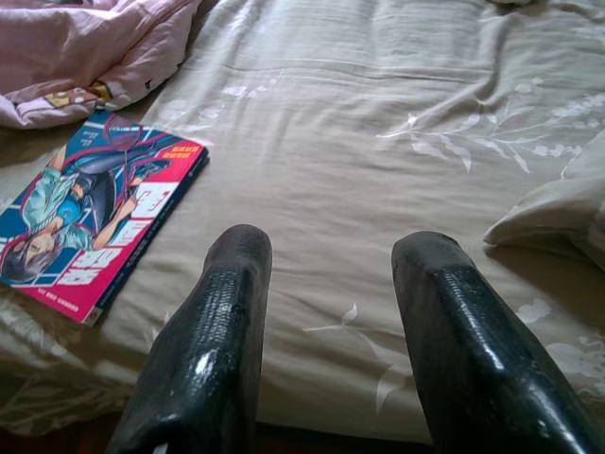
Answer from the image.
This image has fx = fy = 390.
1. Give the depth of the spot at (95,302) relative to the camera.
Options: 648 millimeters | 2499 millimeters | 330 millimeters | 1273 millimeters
330 millimeters
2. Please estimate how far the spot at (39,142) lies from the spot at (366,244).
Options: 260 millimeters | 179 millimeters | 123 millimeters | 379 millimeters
379 millimeters
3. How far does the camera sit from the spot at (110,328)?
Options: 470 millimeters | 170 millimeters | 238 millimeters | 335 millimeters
335 millimeters
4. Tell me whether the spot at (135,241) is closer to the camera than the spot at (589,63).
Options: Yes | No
Yes
